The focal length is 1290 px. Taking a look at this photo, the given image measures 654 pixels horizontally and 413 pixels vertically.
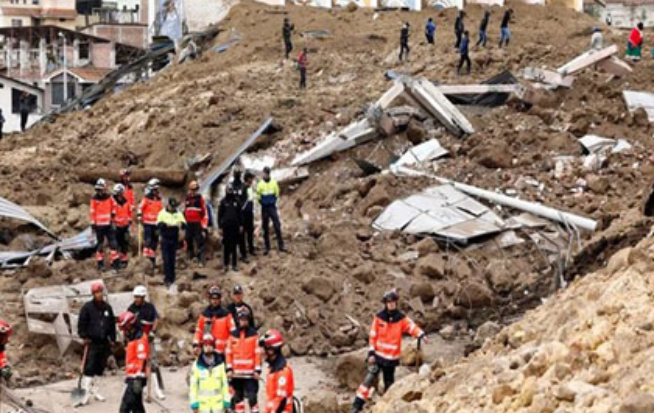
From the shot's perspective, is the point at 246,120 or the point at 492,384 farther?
the point at 246,120

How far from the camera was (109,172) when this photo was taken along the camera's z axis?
27066 millimetres

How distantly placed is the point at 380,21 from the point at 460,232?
766 inches

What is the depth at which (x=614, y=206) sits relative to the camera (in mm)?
20939

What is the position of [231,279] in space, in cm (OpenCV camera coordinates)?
(-146, 112, 1964)

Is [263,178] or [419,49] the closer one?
[263,178]

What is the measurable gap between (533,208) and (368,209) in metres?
2.80

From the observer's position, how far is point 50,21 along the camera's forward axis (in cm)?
6883

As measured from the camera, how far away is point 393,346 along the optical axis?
13.4 m

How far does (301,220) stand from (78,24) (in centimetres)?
5086

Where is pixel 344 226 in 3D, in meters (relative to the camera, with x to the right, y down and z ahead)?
(0.30, 0.33, 21.29)

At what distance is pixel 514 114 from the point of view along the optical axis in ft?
82.1

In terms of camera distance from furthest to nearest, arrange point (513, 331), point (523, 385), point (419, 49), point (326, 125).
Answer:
point (419, 49), point (326, 125), point (513, 331), point (523, 385)

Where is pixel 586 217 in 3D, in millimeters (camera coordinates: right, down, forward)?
(4162, 176, 20770)

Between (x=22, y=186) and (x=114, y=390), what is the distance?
38.4 feet

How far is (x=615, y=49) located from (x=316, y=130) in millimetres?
6500

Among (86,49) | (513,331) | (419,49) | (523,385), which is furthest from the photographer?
(86,49)

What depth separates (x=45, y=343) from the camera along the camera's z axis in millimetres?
17443

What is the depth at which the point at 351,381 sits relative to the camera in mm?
16117

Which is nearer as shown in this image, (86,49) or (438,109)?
(438,109)

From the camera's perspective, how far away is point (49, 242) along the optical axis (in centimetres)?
2298

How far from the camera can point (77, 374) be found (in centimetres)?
1663

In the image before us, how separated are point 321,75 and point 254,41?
18.6 ft
